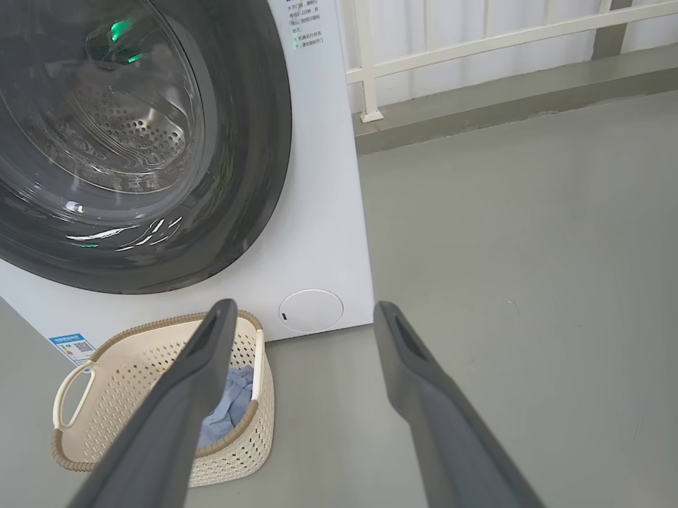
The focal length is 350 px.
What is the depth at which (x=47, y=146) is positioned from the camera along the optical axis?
15.12 inches

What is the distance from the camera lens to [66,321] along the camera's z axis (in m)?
0.50

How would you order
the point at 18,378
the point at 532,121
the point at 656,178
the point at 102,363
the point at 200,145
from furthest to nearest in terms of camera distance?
the point at 532,121, the point at 656,178, the point at 18,378, the point at 102,363, the point at 200,145

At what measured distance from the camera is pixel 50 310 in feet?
1.60

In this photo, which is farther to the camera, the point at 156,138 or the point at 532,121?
the point at 532,121

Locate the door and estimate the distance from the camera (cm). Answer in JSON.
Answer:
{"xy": [252, 141], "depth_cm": 34.2}

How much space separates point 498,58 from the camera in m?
1.23

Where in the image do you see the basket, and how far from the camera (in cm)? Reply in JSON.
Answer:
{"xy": [124, 366], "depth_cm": 51.2}

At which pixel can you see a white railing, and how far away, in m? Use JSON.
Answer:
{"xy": [478, 43], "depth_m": 1.096}

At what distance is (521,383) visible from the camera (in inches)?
19.21

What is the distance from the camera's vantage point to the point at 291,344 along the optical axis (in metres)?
0.60

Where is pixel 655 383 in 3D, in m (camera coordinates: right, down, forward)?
(0.390, 0.160, 0.459)

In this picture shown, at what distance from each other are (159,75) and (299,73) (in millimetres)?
156

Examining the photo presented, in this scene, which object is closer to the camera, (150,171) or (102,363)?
(150,171)

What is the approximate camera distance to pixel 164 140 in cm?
40.1

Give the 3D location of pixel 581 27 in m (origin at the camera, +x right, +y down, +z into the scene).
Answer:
(0.720, -0.674, 1.078)

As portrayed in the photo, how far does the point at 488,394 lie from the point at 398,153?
0.81 m

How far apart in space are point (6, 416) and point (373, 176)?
3.312 feet

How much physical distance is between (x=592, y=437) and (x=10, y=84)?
2.548 feet

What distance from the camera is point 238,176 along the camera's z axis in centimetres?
36.5
